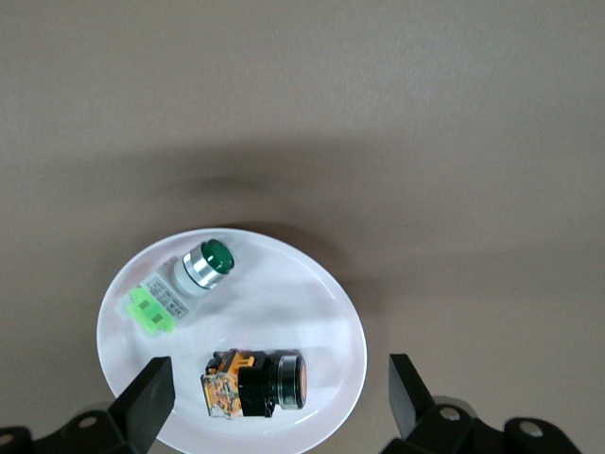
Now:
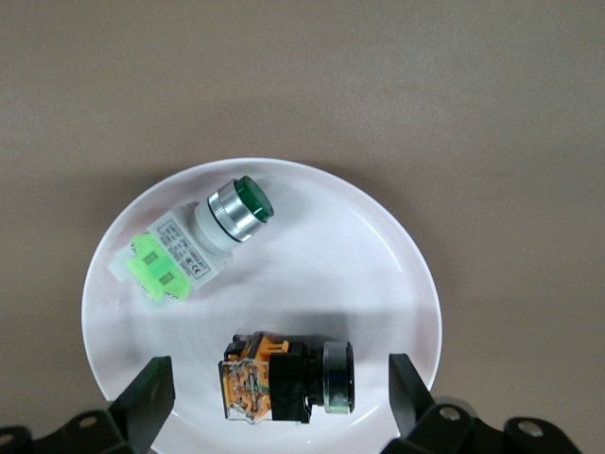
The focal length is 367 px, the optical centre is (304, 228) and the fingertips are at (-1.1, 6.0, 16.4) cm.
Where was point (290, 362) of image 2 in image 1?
[253, 374]
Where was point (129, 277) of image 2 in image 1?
[129, 317]
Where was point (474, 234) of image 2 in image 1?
[389, 269]
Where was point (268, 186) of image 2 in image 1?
[231, 241]
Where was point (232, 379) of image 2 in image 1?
[211, 388]
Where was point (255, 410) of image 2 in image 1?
[230, 409]
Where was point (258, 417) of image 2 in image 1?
[233, 414]
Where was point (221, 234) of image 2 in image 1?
[194, 285]
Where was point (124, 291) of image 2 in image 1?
[127, 326]
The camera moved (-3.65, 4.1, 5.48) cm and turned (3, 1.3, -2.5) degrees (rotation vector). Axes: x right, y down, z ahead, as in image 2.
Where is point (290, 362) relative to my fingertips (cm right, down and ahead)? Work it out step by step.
Same point in image 1: (253, 374)
Lens distortion: small
Corrected for the turn = (253, 374) rotated by (-3, -1.3, 2.5) degrees = (236, 395)
Parallax in x = 236 - 290 = -54 px
Pixels from centre = 236 - 304 = -68 px
Depth = (focal length * move right - pixels from centre * move ahead) / parallax = (367 * (-3.65) - (-68) * 5.48) / (-54) = (-1339.55 - (-372.64)) / (-54) = -966.91 / (-54) = 17.9 cm
Right of the camera = (x - centre x) * depth / focal length = (290 - 304) * 17.9 / 367 = -0.7 cm
Down from the camera = (y - centre y) * depth / focal length = (362 - 228) * 17.9 / 367 = 6.5 cm
From the fingertips = (right, down, depth) - fingertips = (-0.7, 6.5, 17.9) - (-1.1, 6.0, 16.4) = (0.4, 0.5, 1.5) cm
Is that point where the fingertips would close? maybe
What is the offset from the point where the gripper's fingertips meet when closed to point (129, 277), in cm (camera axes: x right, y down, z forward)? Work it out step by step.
Same point in image 1: (129, 317)
Lens distortion: small
Corrected for the turn = (129, 317) rotated by (-3, -1.3, 2.5) degrees = (112, 331)
Parallax in y = 331 - 277 = 54 px
Pixels from centre = 331 - 228 = 103 px
Depth = (focal length * move down - pixels from centre * move ahead) / parallax = (367 * 4.1 - 103 * 5.48) / 54 = (1504.7 - 564.44) / 54 = 940.26 / 54 = 17.4 cm
Right of the camera = (x - centre x) * depth / focal length = (129 - 304) * 17.4 / 367 = -8.3 cm
Down from the camera = (y - centre y) * depth / focal length = (277 - 228) * 17.4 / 367 = 2.3 cm
From the fingertips = (right, down, depth) - fingertips = (-8.3, 2.3, 17.4) - (-1.1, 6.0, 16.4) = (-7.2, -3.7, 1.0) cm
Is that point where the fingertips would close? no
